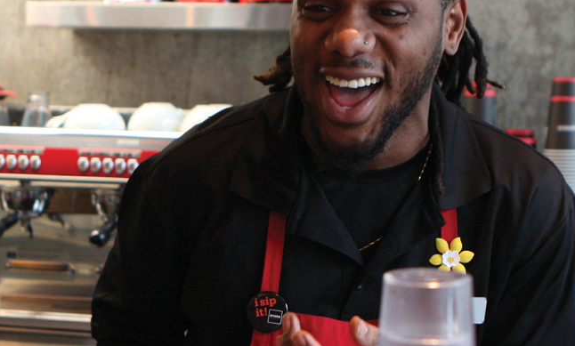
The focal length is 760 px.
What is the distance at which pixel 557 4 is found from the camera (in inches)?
99.4

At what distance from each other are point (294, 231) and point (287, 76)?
0.36m

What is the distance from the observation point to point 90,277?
7.26ft

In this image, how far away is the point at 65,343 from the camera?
218cm

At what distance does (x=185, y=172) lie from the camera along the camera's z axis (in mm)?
1278

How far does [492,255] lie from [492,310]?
0.29ft

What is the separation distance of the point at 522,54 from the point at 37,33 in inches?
69.1

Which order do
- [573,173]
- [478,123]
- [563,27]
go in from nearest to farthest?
[478,123]
[573,173]
[563,27]

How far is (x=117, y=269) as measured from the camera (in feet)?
4.29

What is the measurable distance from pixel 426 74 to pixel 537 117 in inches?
59.3

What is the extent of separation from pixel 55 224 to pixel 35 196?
0.12m

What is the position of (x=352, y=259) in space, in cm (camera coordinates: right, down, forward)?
(10, 13, 118)

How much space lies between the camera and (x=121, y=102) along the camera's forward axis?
282 centimetres

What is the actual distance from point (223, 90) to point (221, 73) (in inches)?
2.4

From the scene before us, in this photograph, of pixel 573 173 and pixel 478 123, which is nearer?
pixel 478 123

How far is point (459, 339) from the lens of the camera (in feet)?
1.70

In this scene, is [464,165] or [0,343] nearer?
[464,165]

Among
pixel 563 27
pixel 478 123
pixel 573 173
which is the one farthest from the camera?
pixel 563 27

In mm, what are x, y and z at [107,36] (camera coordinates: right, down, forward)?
(-661, -504, 2802)

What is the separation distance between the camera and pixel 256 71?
273 cm

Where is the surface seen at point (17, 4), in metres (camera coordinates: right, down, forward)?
(-1.01, -0.63, 2.86)

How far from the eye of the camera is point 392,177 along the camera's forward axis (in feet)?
4.14

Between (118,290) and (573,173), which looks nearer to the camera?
(118,290)
